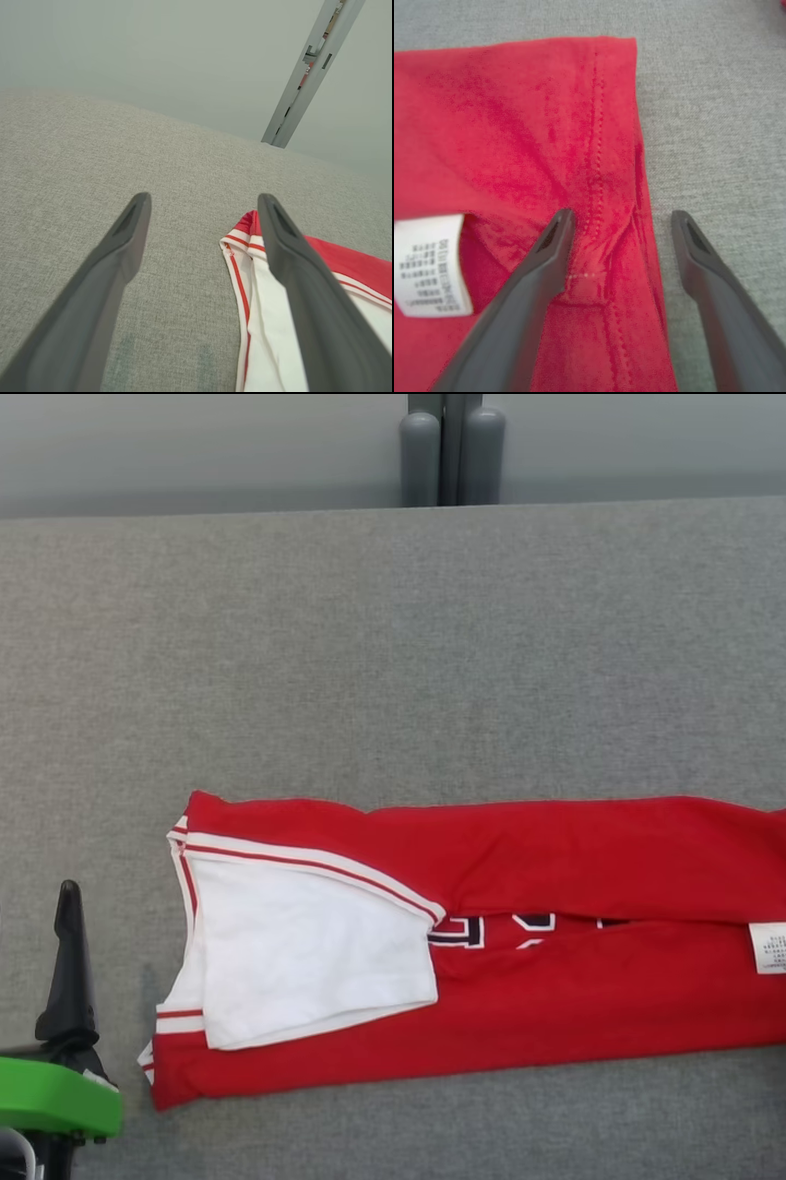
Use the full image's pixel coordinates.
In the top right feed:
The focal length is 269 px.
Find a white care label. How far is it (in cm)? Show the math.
Position in the image: (425, 266)
Endpoints: (422, 217), (431, 317)
Apparent span = √((431 - 422)² + (317 - 217)²) = 100 px
True span ≈ 3.1 cm
Depth = focal length · true span / apparent span = 269 · 3.1 / 100 = 8.3 cm
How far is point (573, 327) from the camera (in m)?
0.083
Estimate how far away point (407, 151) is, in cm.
9.9
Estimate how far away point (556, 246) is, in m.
0.083
